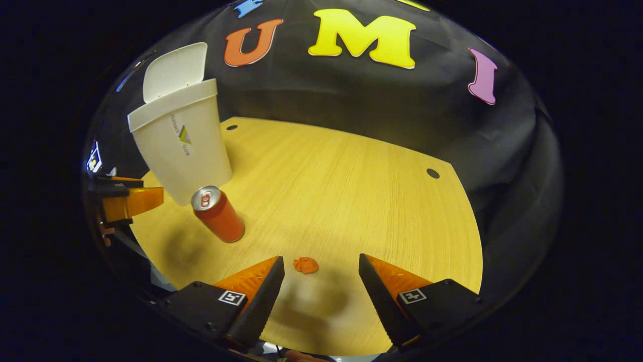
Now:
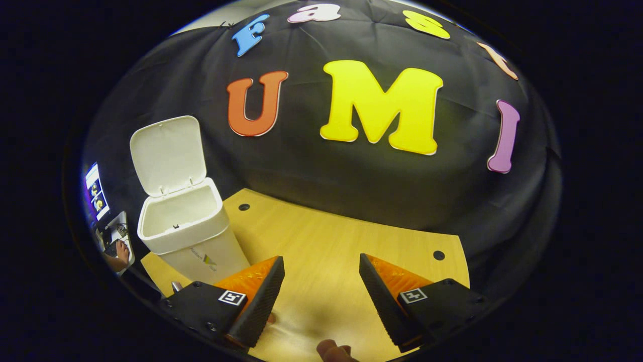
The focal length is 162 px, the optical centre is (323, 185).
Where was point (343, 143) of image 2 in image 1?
[329, 57]
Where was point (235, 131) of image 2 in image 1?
[230, 64]
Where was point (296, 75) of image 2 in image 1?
[289, 21]
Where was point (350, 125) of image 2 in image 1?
[334, 45]
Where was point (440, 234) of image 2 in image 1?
[433, 157]
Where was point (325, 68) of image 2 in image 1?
[315, 13]
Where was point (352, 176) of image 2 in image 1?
[337, 86]
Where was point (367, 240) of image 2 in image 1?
[354, 147]
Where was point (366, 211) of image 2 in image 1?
[352, 123]
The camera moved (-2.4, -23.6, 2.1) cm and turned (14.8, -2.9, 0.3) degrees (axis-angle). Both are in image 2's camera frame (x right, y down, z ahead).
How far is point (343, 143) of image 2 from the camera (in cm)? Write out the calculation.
Same point in image 1: (329, 57)
Lens distortion: too large to triangulate
Depth by eye ≈ 49.4 cm
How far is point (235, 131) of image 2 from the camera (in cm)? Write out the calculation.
Same point in image 1: (230, 64)
Lens distortion: too large to triangulate
Depth by eye ≈ 64.0 cm
